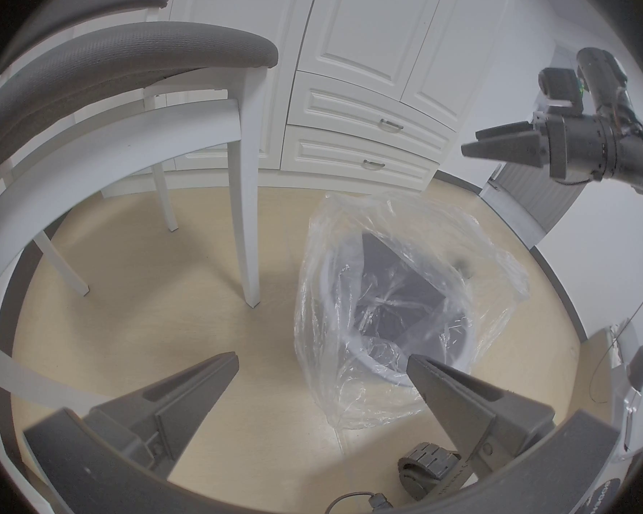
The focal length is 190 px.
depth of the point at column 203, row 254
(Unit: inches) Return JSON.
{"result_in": 18.3}
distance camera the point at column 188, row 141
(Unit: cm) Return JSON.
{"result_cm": 11.2}
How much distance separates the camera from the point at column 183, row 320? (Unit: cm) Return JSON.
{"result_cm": 33.9}
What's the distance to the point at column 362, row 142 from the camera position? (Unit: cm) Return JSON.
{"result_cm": 67.5}
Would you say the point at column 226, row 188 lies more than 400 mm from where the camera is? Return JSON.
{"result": true}
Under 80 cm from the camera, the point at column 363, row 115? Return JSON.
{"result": true}
